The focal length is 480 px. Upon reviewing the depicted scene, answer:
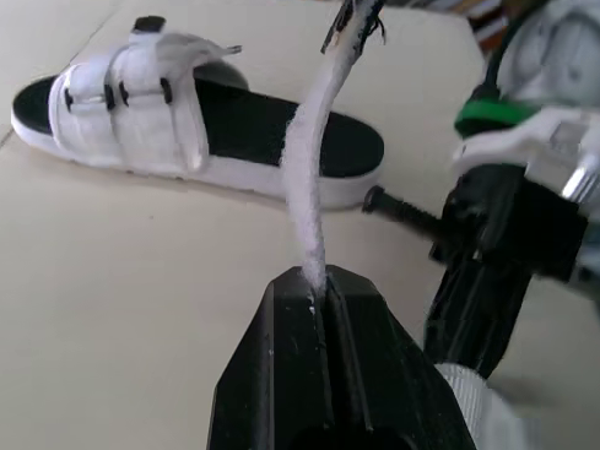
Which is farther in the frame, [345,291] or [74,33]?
[74,33]

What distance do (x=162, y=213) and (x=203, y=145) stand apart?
0.160ft

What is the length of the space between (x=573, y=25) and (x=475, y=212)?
8.1 centimetres

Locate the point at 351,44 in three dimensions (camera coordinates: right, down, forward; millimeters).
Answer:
(9, -30, 83)

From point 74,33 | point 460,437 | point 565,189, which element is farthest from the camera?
point 74,33

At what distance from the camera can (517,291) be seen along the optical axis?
19.1 cm

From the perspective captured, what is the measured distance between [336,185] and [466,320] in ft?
0.430

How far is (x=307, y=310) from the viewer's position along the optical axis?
73mm

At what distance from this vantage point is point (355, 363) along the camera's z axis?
64 millimetres

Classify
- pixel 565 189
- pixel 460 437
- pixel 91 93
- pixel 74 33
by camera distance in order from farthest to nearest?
pixel 74 33, pixel 91 93, pixel 565 189, pixel 460 437

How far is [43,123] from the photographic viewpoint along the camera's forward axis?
1.014ft

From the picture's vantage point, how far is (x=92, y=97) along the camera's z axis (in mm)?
280

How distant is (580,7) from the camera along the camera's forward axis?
0.641ft

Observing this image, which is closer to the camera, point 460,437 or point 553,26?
point 460,437

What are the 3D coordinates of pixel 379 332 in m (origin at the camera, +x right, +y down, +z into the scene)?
(0.011, 0.015, 0.069)

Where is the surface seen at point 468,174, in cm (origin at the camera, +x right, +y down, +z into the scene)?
(6.9, -2.1, 20.5)

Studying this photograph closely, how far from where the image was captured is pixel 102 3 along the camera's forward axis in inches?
19.53

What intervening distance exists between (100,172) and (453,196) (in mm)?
224

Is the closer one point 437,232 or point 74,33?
point 437,232

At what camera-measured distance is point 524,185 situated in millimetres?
178

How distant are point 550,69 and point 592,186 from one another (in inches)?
2.32

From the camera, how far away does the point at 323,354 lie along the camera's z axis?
0.066m
